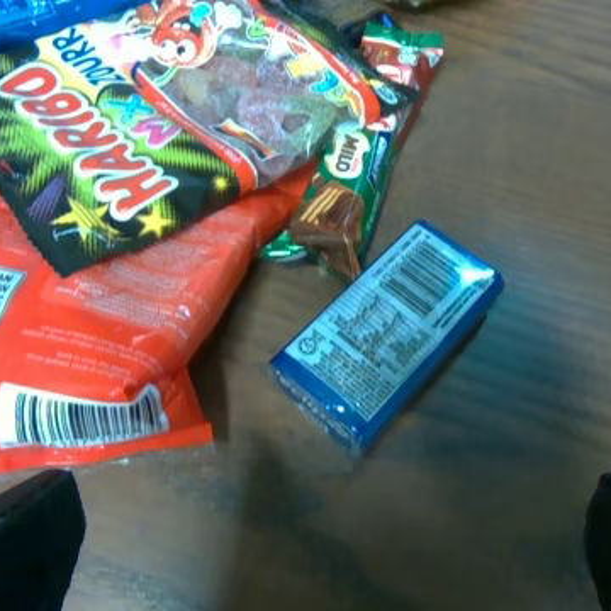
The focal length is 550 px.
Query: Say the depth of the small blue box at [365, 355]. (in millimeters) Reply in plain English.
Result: It's roughly 171 mm from the lens.
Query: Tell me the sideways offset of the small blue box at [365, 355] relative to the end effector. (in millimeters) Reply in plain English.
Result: About 12 mm right, I think.
